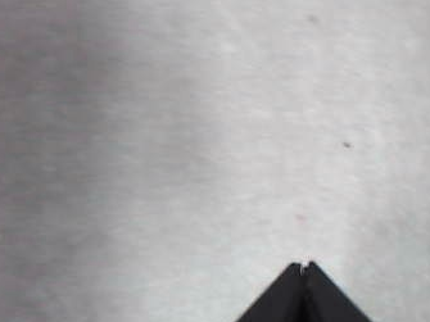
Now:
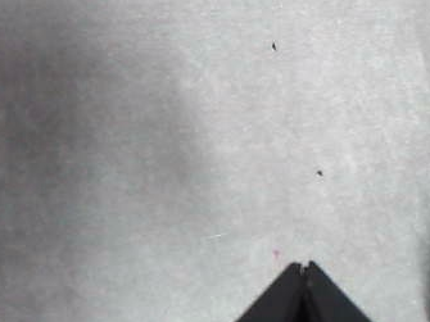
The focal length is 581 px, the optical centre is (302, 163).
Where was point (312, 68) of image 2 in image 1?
[348, 44]
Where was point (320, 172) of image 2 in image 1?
[347, 144]
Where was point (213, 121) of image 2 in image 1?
[251, 85]
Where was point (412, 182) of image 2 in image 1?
out of view
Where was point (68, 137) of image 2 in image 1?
[115, 88]
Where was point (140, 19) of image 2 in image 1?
out of view
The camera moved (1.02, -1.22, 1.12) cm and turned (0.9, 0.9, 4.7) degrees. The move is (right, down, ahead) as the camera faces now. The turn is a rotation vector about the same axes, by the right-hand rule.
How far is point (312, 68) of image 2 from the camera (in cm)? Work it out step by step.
In image 1: (348, 44)
Lens distortion: small
Corrected for the turn = (348, 44) rotated by (-0.9, -0.9, -4.7) degrees = (329, 51)
Parallax in x = 329 − 312 = 17 px
Pixels from centre = 329 − 302 = 27 px
Depth = (focal length × move right − pixels from centre × move ahead) ÷ parallax = (581 × 1.02 − 27 × 1.12) ÷ 17 = (592.62 − 30.24) ÷ 17 = 562.38 ÷ 17 = 33.1 cm
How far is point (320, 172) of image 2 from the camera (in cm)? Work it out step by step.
In image 1: (347, 144)
Lens distortion: small
Corrected for the turn = (347, 144) rotated by (-0.9, -0.9, -4.7) degrees = (336, 150)
Parallax in y = 150 − 172 = -22 px
Pixels from centre = 150 − 163 = -13 px
Depth = (focal length × move down − pixels from centre × move ahead) ÷ parallax = (581 × (-1.22) − (-13) × 1.12) ÷ (-22) = (-708.82 − (-14.56)) ÷ (-22) = -694.26 ÷ (-22) = 31.6 cm
